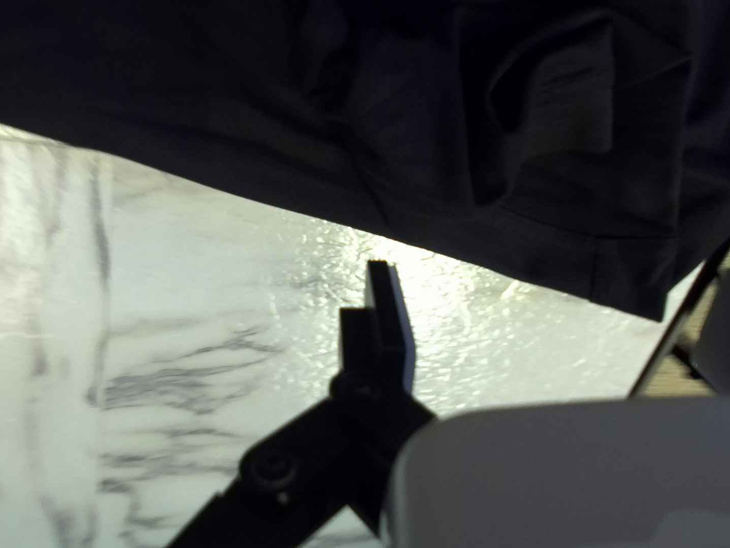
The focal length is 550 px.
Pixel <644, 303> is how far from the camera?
approx. 28.1 cm
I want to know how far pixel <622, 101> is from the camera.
approx. 22.9 cm
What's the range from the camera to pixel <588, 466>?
approx. 7.1 cm
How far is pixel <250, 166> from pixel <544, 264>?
approx. 14.8 cm
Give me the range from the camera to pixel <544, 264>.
approx. 27.3 cm
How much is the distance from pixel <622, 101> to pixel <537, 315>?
approx. 12.3 cm
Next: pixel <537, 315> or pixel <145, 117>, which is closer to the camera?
pixel <145, 117>
